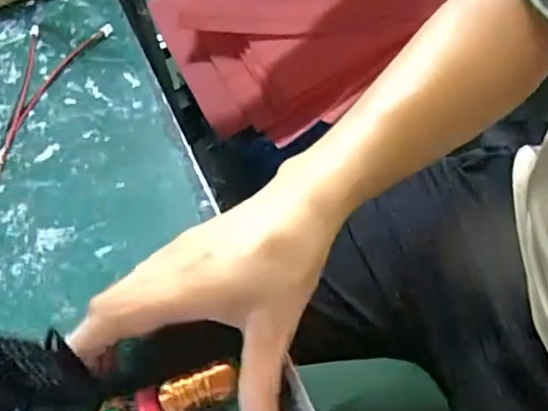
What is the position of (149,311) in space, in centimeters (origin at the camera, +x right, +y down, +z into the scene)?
(-6.0, 4.9, 27.5)

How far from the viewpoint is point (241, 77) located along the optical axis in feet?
3.302

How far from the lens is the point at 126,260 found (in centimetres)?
35.6

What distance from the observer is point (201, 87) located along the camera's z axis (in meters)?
0.976

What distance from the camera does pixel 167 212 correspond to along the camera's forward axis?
1.215ft

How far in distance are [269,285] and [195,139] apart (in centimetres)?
96.9

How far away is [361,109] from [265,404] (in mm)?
177

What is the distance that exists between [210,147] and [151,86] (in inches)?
32.84

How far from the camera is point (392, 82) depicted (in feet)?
1.178

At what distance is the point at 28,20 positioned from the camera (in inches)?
17.18

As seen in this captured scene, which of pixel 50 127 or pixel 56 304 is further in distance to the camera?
pixel 50 127

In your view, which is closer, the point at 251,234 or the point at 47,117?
the point at 251,234

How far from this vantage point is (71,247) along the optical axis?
1.179ft

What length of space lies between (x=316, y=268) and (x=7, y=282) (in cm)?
19.2

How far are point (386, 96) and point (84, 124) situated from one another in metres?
0.210

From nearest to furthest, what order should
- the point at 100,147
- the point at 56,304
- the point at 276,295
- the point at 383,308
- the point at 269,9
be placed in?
the point at 276,295 < the point at 56,304 < the point at 100,147 < the point at 383,308 < the point at 269,9

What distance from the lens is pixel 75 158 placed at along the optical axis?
384 mm

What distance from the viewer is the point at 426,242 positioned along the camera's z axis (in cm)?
54.5

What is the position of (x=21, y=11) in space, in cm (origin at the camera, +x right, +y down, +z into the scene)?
(-20.9, -15.9, 43.8)

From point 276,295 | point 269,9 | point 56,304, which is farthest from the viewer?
point 269,9

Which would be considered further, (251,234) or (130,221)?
(130,221)

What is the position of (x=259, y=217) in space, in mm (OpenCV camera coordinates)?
(-9, 6, 316)

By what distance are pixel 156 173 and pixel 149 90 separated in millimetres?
67
